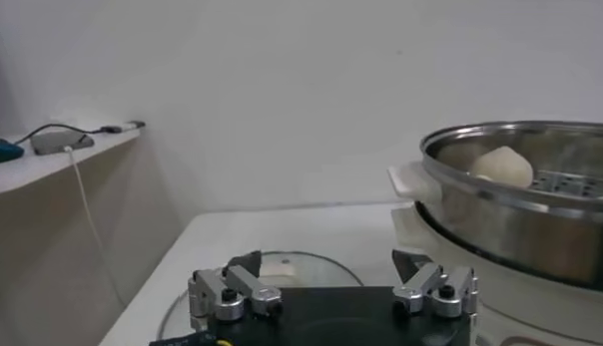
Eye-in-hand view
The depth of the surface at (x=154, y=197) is 779 millimeters.
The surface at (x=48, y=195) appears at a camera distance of 791 millimeters.
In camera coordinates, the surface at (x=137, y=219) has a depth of 799 millimeters.
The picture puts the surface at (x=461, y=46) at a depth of 642 millimeters.
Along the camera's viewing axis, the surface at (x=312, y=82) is 682 millimeters out.
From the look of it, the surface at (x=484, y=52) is 644 millimeters from the camera.
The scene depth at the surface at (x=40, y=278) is 867 millimeters.
